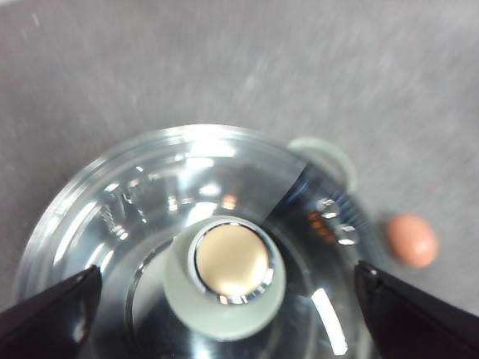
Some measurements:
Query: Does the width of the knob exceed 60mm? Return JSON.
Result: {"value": false}
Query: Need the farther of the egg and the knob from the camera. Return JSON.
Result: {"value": "egg"}
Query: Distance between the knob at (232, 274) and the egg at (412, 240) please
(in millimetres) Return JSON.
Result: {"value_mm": 279}
